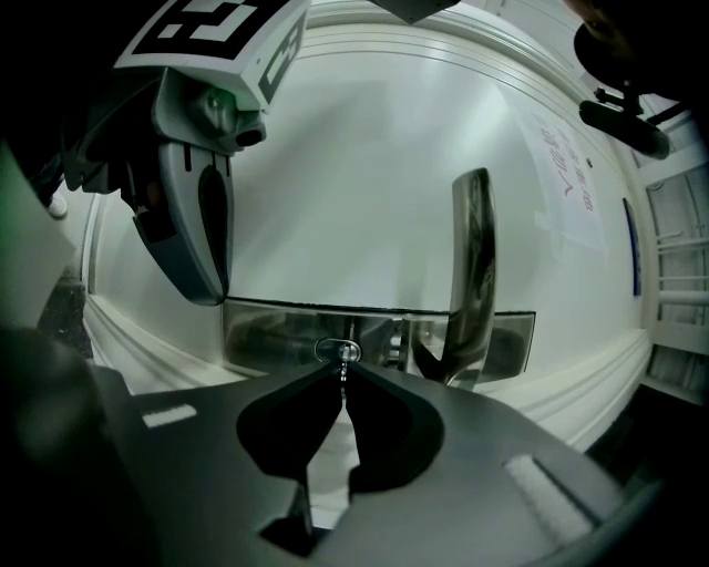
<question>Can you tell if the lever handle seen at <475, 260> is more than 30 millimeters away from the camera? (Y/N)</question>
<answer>Y</answer>
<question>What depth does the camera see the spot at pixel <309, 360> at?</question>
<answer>I'd say 136 millimeters.</answer>
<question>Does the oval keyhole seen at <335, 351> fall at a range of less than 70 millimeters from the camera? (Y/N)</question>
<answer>N</answer>
